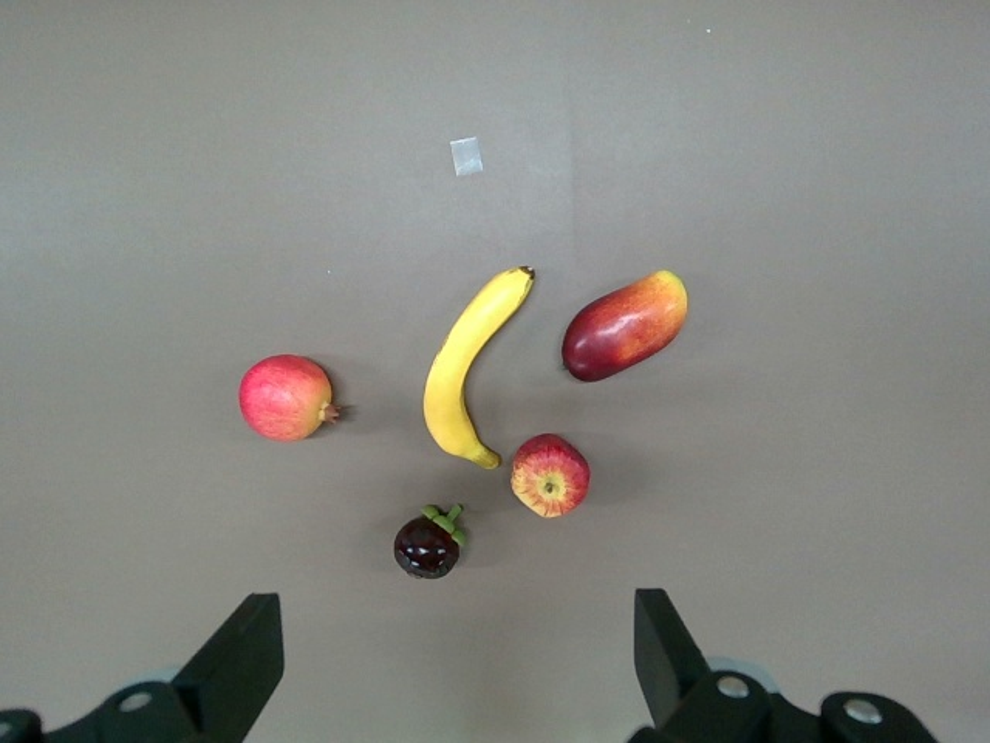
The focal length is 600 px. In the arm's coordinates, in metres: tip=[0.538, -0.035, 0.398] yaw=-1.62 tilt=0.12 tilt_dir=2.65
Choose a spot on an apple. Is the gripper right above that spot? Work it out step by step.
Apple: pixel (549, 475)
Spot straight below the gripper: (511, 358)
Offset right in the picture ≈ 0.034 m
Offset up in the picture ≈ -0.092 m
Picture right, in the arm's axes = (cos(yaw), sin(yaw)) = (cos(-1.62), sin(-1.62)) = (-0.049, -0.999)
Picture up, in the arm's axes = (-sin(yaw), cos(yaw)) = (0.999, -0.049)
Move = offset right × picture right + offset up × picture up = 0.034 × (-0.049, -0.999) + (-0.092) × (0.999, -0.049) = (-0.094, -0.029) m
New position = tip + move = (0.538, -0.035) + (-0.094, -0.029) = (0.444, -0.064) m
Distance to move = √((-0.094)² + (-0.029)²) = 0.098 m
Lined up (within 0.02 m)? 0.098 ≥ 0.02, so no
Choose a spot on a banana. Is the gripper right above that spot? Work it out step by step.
Banana: pixel (467, 364)
Spot straight below the gripper: (511, 358)
Offset right in the picture ≈ -0.039 m
Offset up in the picture ≈ 0.000 m
Picture right, in the arm's axes = (cos(yaw), sin(yaw)) = (cos(-1.62), sin(-1.62)) = (-0.049, -0.999)
Picture up, in the arm's axes = (-sin(yaw), cos(yaw)) = (0.999, -0.049)
Move = offset right × picture right + offset up × picture up = -0.039 × (-0.049, -0.999) + 0.000 × (0.999, -0.049) = (0.002, 0.039) m
New position = tip + move = (0.538, -0.035) + (0.002, 0.039) = (0.540, 0.004) m
Distance to move = √(0.002² + 0.039²) = 0.039 m
Lined up (within 0.02 m)? 0.039 ≥ 0.02, so no
